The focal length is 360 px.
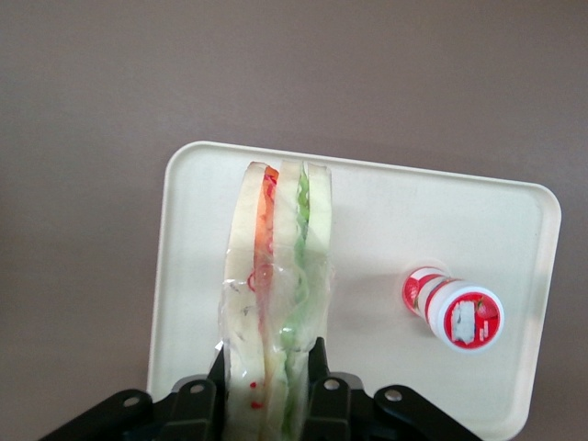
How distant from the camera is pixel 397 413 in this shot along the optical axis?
99 millimetres

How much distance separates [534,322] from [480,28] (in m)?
0.290

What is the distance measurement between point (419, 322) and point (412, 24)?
28.0 cm

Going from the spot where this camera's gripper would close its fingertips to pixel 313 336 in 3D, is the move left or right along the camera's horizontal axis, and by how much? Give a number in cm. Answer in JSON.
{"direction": "right", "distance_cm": 1.9}

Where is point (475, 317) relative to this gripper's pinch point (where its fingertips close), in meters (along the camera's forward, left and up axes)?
(0.103, -0.147, -0.017)

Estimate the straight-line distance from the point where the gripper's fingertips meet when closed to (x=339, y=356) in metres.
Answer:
0.200

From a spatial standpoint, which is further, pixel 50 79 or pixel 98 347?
pixel 98 347

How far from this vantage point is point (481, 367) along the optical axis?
355mm

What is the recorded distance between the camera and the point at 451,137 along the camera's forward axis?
1.104 ft

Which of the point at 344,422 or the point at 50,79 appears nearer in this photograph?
the point at 344,422

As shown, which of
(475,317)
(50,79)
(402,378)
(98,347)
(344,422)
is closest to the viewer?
(344,422)

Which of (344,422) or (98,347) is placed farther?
(98,347)

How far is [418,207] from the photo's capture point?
337 millimetres

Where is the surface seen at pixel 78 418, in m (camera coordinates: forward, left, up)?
(0.100, 0.061, -0.054)

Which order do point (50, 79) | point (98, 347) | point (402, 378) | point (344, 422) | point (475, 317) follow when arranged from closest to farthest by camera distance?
point (344, 422)
point (475, 317)
point (50, 79)
point (98, 347)
point (402, 378)

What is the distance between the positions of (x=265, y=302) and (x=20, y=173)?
291 mm

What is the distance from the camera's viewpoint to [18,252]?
31.4 centimetres

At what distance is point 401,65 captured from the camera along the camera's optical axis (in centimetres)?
32.7

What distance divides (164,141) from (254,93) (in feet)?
0.297

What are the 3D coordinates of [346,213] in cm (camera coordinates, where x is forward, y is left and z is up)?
(33.1, -4.6, 1.1)

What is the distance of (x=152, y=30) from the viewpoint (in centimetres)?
30.6

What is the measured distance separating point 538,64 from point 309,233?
32.8cm

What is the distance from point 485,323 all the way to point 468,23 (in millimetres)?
269

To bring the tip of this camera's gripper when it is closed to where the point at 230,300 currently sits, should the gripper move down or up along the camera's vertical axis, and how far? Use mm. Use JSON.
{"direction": "up", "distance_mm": 22}

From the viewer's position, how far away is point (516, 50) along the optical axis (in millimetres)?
335

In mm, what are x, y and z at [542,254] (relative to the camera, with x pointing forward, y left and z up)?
(350, -243, -28)

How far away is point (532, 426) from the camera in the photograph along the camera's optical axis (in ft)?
1.201
